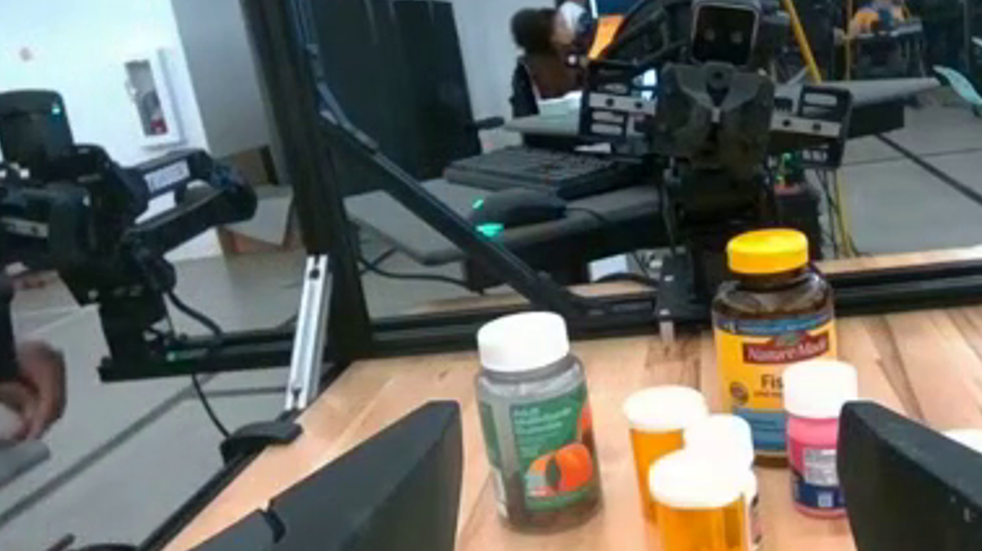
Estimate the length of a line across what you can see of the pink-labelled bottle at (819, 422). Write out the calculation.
Physical size ≈ 8.3 cm
Opposite edges: (819, 359), (819, 515)
Size in the image = 515 - 359 = 156 px
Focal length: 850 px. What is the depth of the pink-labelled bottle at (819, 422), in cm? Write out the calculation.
Distance = focal length * physical size / size in the image = 850 * 8.3 / 156 = 45.2 cm
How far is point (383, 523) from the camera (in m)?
0.075
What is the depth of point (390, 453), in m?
0.088
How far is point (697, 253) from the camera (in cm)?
75.0
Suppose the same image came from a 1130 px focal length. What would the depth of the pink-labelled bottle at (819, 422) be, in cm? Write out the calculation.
Distance = focal length * physical size / size in the image = 1130 * 8.3 / 156 = 60.1 cm
